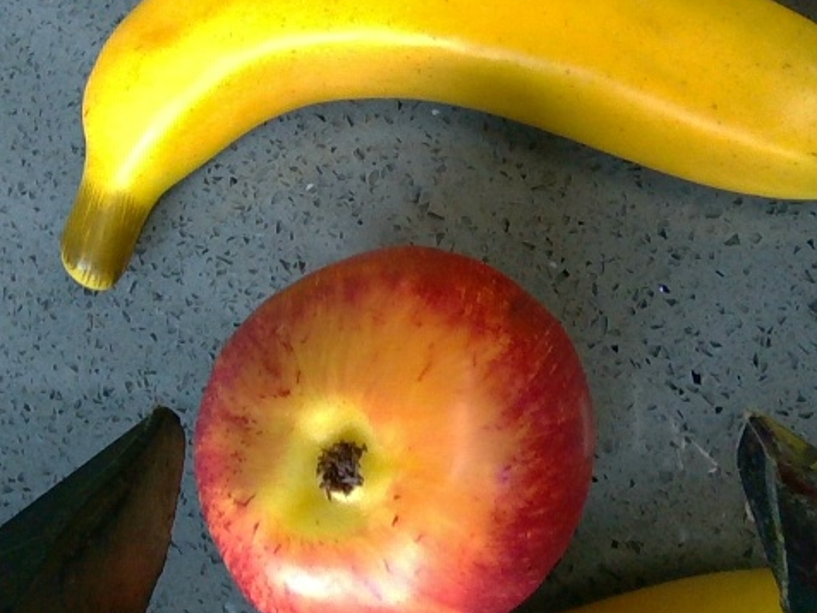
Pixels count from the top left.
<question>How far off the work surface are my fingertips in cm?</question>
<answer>6.0</answer>
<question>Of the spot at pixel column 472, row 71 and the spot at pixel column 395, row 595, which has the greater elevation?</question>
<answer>spot at pixel column 395, row 595</answer>
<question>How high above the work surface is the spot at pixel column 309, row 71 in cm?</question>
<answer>2.8</answer>
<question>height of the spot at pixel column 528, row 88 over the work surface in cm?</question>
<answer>2.9</answer>
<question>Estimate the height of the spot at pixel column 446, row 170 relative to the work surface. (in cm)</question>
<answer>0.0</answer>
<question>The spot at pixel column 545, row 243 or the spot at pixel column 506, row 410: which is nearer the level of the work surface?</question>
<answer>spot at pixel column 545, row 243</answer>
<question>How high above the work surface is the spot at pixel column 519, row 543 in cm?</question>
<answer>5.6</answer>
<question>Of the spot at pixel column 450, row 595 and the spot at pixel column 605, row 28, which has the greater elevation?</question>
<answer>spot at pixel column 450, row 595</answer>
